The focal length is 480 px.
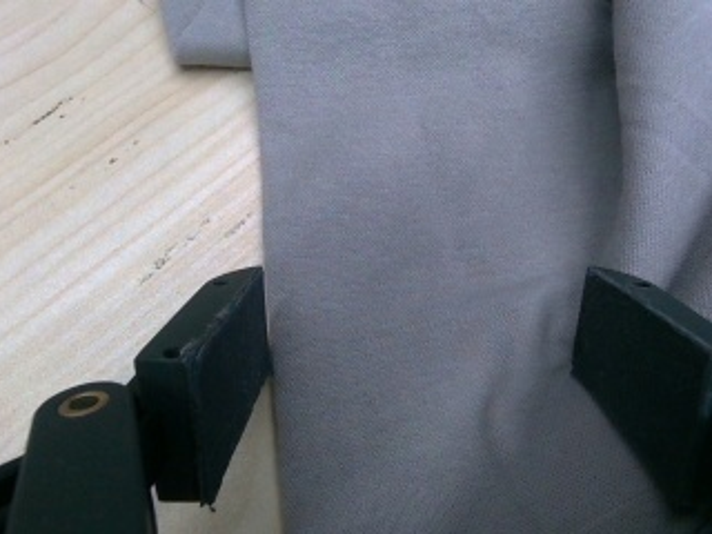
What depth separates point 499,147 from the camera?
0.125 meters

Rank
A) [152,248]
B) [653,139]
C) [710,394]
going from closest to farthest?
[710,394], [653,139], [152,248]

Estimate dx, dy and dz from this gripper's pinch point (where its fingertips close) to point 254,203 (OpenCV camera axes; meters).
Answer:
(-0.041, -0.022, 0.009)

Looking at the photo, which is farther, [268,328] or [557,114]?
[557,114]

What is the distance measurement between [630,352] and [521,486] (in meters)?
0.036

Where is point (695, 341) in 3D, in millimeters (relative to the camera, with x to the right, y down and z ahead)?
(46, 10, 63)

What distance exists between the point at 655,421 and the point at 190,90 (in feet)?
0.439

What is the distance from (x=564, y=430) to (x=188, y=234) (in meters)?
0.094

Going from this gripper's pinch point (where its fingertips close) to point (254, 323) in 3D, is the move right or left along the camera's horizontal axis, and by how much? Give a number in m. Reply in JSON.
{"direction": "left", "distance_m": 0.034}

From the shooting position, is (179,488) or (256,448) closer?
(179,488)

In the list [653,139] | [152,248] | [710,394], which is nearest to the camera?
[710,394]

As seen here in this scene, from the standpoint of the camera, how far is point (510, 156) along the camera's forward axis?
12.4cm

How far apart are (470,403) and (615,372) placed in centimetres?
3.2

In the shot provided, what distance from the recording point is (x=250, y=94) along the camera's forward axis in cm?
13.5

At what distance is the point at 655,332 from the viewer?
0.227 ft

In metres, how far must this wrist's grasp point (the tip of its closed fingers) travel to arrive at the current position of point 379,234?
0.018

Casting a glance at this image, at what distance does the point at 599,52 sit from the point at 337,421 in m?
0.122

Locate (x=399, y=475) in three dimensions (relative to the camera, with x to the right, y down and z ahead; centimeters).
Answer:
(0.9, 4.2, 9.6)

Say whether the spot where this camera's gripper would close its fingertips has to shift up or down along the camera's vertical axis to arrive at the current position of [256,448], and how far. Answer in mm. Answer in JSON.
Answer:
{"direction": "down", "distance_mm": 31}

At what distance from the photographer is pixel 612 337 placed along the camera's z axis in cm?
7.8

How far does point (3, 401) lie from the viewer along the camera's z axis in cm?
10.5

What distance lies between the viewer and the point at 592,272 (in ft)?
0.273

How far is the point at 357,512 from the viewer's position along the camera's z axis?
0.094m

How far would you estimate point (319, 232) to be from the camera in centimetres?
11.7

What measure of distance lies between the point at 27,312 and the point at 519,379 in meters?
0.111

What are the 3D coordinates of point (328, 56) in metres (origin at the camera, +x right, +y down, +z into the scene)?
(-0.008, -0.061, 0.139)

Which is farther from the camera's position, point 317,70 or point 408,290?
point 317,70
